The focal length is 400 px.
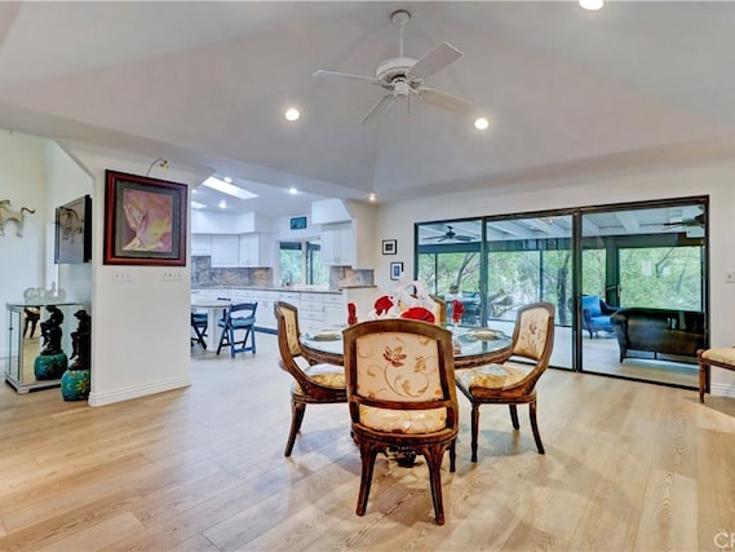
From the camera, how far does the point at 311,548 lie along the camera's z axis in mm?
1740

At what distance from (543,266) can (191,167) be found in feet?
14.4

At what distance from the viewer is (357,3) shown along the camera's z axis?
8.57 ft

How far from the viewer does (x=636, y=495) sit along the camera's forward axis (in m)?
2.09

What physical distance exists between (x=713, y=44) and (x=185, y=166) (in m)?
4.44

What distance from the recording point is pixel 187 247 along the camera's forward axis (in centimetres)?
434

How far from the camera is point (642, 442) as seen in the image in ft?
8.96

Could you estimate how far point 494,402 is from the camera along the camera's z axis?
8.35 feet

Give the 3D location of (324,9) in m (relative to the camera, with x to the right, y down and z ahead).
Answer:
(-0.28, -1.75, 2.63)

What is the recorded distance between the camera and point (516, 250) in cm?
536

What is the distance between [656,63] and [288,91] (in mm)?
2772

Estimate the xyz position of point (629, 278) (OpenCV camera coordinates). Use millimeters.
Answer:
(3052, 29, 4524)

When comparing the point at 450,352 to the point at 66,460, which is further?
the point at 66,460

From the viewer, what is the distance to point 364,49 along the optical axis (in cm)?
317

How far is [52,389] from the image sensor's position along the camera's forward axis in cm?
415

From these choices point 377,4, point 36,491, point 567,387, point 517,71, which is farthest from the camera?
point 567,387

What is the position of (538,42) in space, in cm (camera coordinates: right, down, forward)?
(123, -169, 283)

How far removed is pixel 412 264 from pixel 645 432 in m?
3.89

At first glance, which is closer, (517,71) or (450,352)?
(450,352)

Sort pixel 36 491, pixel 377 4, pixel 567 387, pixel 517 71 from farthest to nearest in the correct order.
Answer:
pixel 567 387 → pixel 517 71 → pixel 377 4 → pixel 36 491

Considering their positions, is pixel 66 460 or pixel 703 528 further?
pixel 66 460

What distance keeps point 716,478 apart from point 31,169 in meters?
7.97

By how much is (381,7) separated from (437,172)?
227 cm
